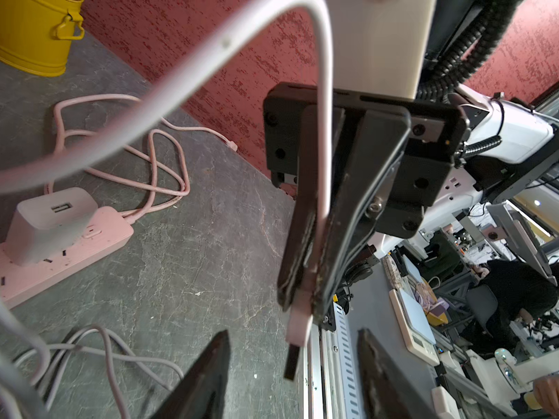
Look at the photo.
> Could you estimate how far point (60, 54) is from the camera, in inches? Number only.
14.5
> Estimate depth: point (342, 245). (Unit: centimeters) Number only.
8.0
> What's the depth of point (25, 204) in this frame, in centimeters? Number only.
18.7
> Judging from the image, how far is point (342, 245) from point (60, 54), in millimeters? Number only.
504
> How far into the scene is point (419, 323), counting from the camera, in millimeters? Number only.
681
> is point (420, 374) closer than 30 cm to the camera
Nope.
